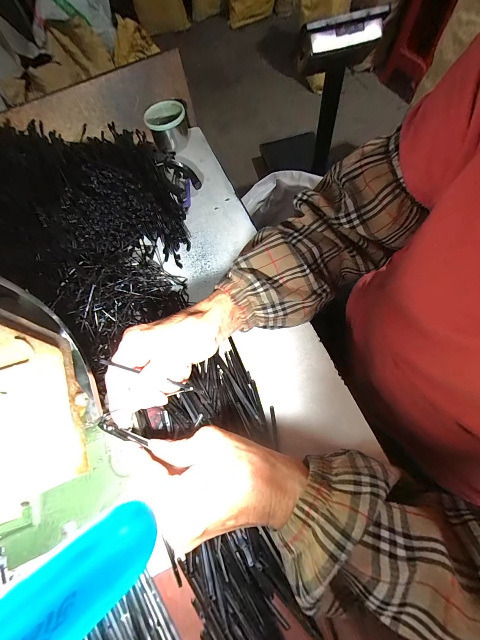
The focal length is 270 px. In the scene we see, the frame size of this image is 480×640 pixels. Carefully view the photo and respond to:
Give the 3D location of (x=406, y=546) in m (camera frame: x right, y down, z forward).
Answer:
(0.106, 0.144, 0.170)

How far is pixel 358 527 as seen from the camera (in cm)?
15.7

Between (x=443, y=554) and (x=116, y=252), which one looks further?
(x=116, y=252)

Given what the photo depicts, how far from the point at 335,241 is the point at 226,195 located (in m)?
0.218

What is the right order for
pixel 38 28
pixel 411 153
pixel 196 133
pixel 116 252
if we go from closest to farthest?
pixel 411 153
pixel 116 252
pixel 196 133
pixel 38 28

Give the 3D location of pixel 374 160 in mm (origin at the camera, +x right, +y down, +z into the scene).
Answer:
(127, -152, 253)

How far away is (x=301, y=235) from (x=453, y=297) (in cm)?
15.3

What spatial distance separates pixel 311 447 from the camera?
0.270 meters

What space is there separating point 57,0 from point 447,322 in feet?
8.735

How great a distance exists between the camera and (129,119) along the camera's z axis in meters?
0.481

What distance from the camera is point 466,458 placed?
0.936ft

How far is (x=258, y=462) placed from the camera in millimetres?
183

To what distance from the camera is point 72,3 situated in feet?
5.337

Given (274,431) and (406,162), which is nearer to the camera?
(406,162)

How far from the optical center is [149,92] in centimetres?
45.3

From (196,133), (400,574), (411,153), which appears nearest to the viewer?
(400,574)

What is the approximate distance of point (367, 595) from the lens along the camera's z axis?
0.549ft

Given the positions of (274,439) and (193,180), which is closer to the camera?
(274,439)

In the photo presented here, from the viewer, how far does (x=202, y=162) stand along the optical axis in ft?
1.528

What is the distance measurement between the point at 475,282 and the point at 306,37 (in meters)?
0.931

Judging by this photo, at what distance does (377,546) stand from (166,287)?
332 mm

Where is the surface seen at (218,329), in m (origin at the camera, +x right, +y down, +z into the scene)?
(-0.022, 0.009, 0.263)

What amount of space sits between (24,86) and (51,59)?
23.0 centimetres
